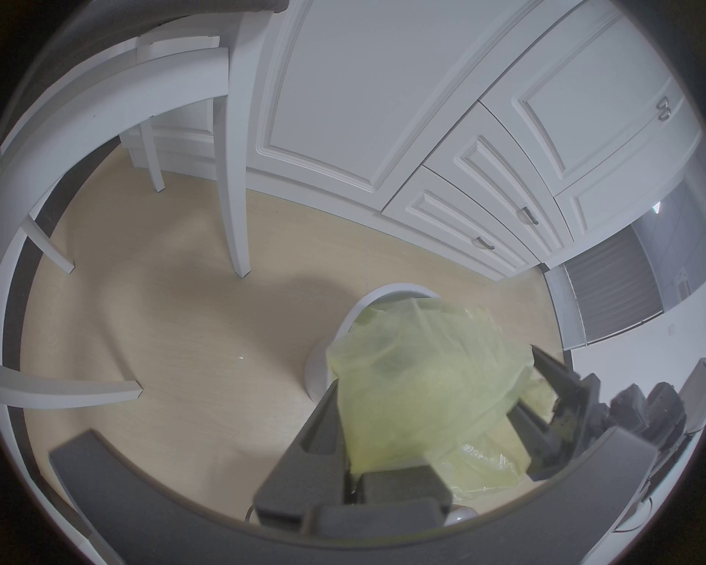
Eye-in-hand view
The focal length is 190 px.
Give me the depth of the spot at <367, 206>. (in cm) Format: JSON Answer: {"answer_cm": 51.3}
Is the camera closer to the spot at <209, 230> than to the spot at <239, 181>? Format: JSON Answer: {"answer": false}
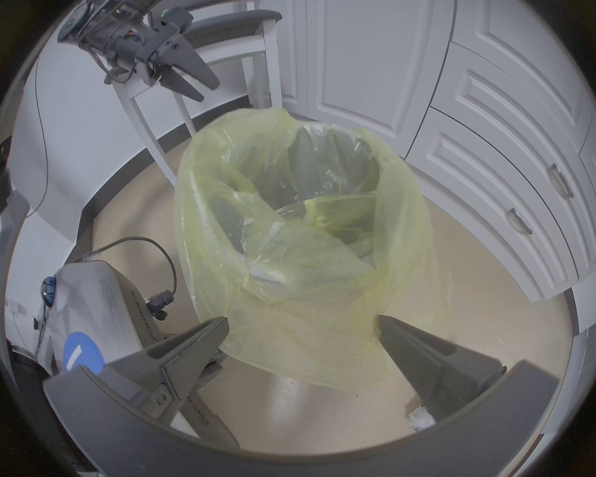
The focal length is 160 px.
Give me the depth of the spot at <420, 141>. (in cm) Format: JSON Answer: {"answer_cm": 33.4}
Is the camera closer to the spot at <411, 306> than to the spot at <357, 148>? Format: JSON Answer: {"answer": false}
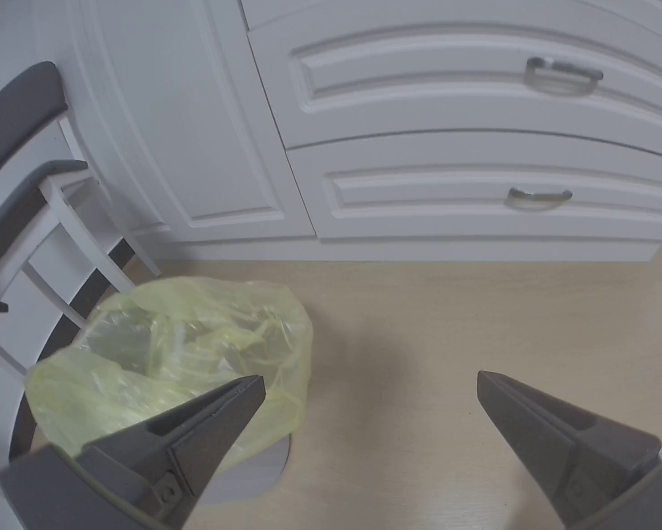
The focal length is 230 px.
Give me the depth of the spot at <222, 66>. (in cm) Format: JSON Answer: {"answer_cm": 26.4}
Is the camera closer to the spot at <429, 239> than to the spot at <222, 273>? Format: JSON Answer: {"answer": true}
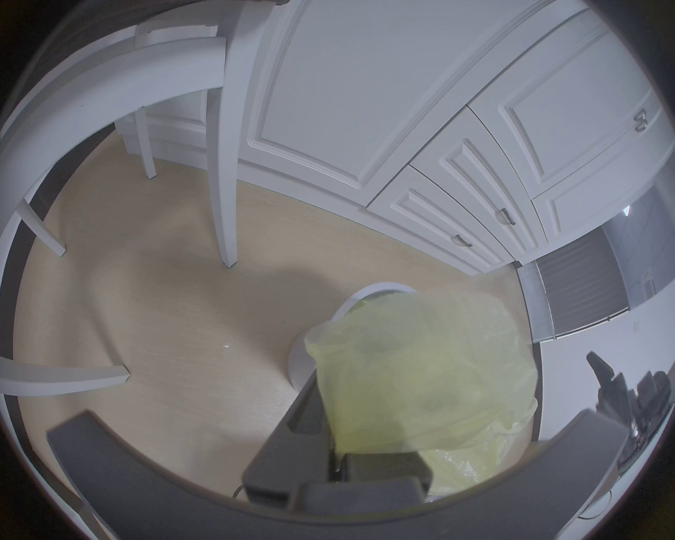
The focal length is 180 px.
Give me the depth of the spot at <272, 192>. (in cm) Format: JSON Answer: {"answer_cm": 49.5}
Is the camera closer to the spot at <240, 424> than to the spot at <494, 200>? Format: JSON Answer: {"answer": true}
